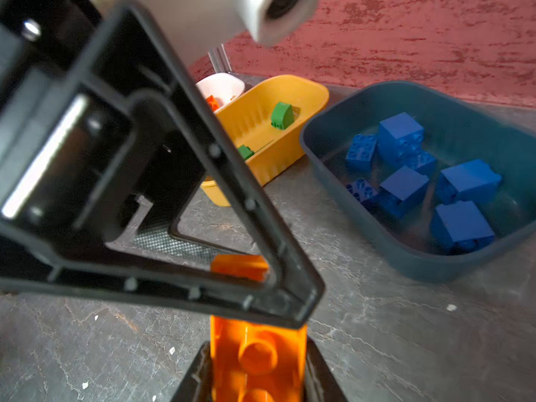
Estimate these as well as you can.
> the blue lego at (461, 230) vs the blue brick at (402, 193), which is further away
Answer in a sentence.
Of the blue lego at (461, 230) and the blue brick at (402, 193), the one farther from the camera is the blue brick.
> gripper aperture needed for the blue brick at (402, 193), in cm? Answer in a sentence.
The width of the blue brick at (402, 193) is 4.8 cm.
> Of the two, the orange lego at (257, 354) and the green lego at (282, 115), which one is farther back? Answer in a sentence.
Of the orange lego at (257, 354) and the green lego at (282, 115), the camera is farther from the green lego.
